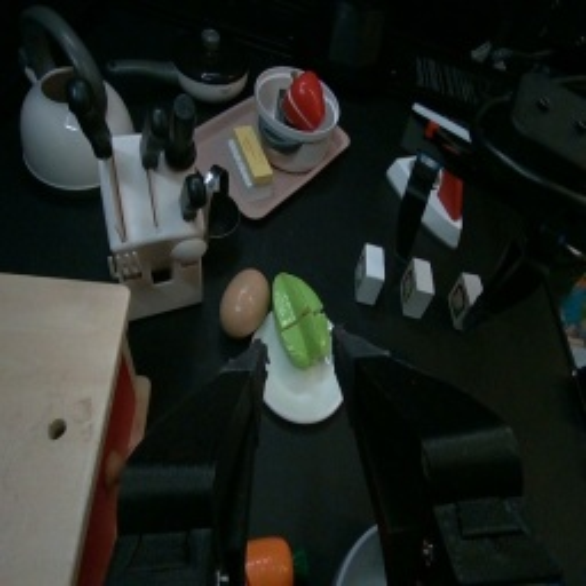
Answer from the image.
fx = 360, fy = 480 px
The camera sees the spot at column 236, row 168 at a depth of 0.47m.
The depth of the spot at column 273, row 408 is 0.32m.
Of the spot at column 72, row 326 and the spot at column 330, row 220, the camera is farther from the spot at column 330, row 220.
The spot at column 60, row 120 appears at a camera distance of 0.36m.
